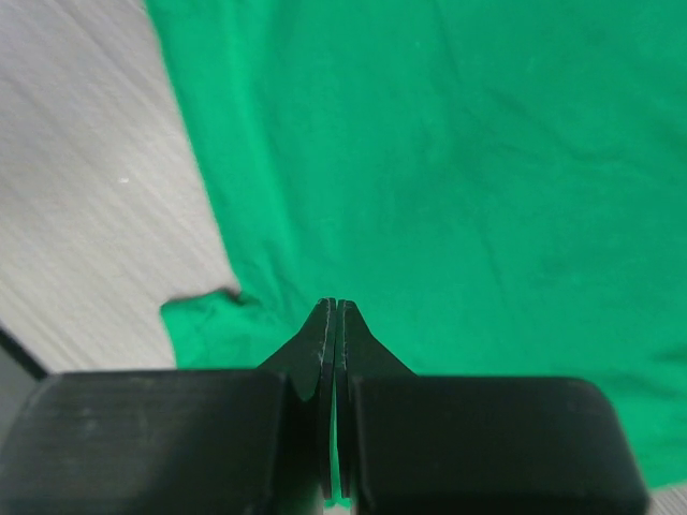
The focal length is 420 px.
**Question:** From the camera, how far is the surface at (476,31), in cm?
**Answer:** 21.8 centimeters.

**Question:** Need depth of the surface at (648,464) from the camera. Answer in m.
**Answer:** 0.272 meters.

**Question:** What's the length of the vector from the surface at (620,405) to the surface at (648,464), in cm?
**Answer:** 4.9 centimeters.

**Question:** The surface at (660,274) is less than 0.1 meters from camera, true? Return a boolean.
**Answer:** False

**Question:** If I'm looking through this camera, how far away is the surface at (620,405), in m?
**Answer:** 0.262 meters.

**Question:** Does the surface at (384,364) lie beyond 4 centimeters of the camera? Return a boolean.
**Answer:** True

